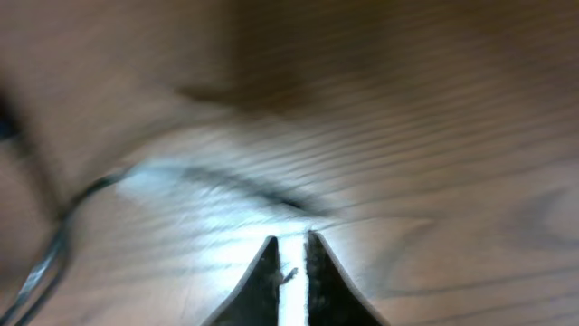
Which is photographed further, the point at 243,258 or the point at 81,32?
the point at 243,258

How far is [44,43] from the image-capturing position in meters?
0.132

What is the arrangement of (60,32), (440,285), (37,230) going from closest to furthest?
(60,32)
(37,230)
(440,285)

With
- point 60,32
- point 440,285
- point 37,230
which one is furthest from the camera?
point 440,285

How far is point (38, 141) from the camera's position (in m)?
0.142

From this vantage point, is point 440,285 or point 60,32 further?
point 440,285

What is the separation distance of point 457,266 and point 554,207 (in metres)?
0.064

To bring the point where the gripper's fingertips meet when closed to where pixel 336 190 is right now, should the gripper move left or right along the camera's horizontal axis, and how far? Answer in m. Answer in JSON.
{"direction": "right", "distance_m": 0.027}

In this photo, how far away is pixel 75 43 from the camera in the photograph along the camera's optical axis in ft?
0.434

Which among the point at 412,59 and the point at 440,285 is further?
the point at 440,285

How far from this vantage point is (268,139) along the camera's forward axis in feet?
0.488

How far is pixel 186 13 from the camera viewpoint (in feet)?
0.434

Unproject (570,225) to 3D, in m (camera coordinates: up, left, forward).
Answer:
(-0.038, -0.168, 0.172)

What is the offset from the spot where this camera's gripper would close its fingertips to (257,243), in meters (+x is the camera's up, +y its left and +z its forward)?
(-0.010, 0.016, 0.068)

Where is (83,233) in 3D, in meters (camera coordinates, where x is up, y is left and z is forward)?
(-0.038, 0.108, 0.155)

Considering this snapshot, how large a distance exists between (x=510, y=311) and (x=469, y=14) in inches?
7.13

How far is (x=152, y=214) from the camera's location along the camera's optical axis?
0.508 feet

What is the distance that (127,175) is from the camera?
0.488 feet

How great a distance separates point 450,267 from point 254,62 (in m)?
0.162

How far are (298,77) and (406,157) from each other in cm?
7.1

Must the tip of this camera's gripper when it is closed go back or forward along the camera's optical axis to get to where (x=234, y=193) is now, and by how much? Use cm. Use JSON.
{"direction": "forward", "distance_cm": 6.0}

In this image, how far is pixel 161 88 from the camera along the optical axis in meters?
0.140

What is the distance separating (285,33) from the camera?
0.137 m

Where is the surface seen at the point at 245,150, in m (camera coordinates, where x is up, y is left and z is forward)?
(0.006, 0.021, 0.150)

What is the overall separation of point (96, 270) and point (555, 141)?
261mm

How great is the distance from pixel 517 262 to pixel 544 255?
1.7cm

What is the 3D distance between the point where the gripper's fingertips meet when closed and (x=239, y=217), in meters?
0.069
